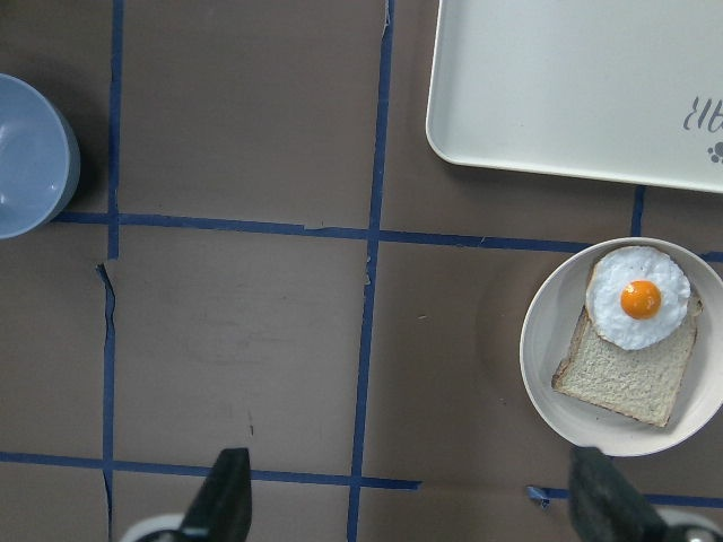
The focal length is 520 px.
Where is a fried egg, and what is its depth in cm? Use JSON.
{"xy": [638, 288], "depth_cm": 45.1}
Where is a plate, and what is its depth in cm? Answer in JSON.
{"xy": [585, 424], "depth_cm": 48.5}
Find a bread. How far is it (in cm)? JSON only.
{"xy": [630, 383], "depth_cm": 47.2}
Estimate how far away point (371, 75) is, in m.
0.467
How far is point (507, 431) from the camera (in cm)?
49.7
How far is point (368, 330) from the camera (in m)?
0.489
